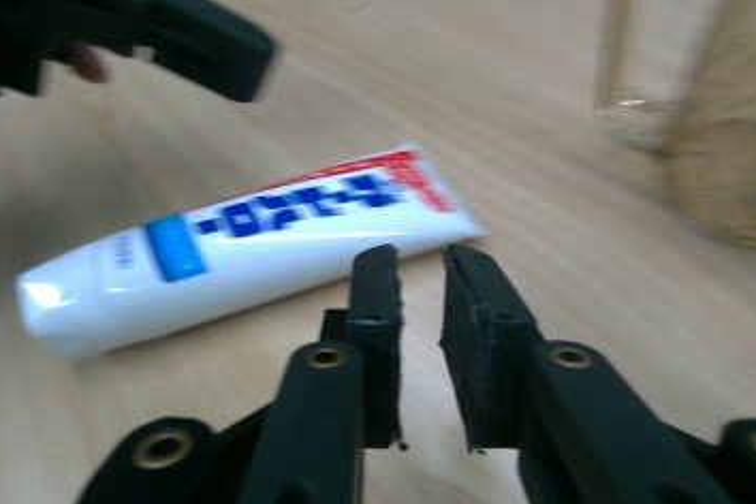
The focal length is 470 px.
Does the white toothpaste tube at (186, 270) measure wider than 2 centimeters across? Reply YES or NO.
YES
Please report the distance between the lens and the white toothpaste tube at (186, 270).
around 155 millimeters
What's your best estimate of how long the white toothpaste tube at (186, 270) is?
around 155 millimeters
